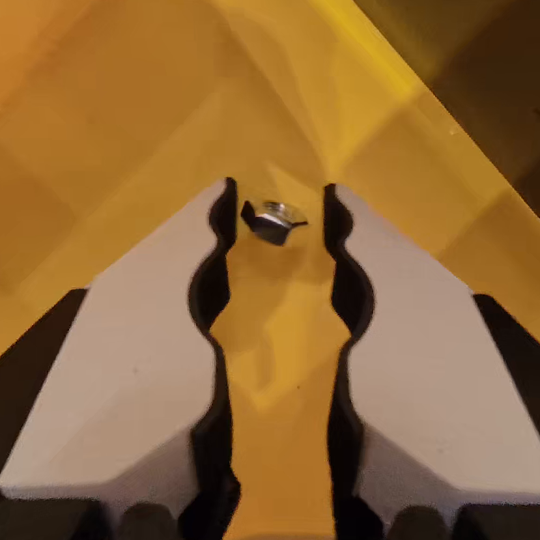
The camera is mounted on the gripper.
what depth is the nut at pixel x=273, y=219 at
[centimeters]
14.1 cm
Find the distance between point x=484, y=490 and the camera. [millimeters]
64 mm
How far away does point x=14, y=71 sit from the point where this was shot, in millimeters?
136 mm
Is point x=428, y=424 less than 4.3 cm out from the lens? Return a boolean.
false
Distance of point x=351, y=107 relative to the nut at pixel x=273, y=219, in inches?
1.6 in
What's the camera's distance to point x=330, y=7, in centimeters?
14.2 cm
